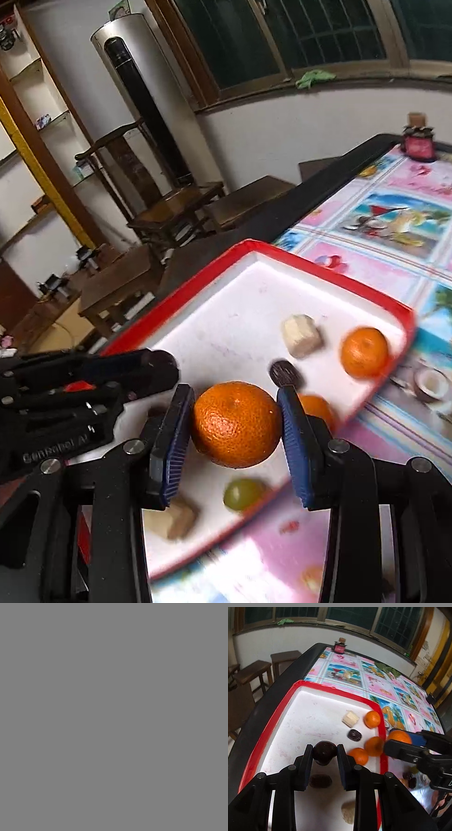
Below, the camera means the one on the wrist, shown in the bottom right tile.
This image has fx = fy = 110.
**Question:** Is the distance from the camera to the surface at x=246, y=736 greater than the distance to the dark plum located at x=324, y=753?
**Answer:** yes

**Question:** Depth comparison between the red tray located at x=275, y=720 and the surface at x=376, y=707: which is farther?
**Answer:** The surface at x=376, y=707, it's more distant.

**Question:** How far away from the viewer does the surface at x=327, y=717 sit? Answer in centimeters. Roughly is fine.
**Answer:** Close to 21 centimeters.

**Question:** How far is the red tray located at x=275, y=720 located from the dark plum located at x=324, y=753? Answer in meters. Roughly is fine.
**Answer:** The distance is about 0.11 meters.

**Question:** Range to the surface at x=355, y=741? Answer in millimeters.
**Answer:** Roughly 195 millimeters.

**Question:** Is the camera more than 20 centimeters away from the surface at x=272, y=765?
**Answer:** no

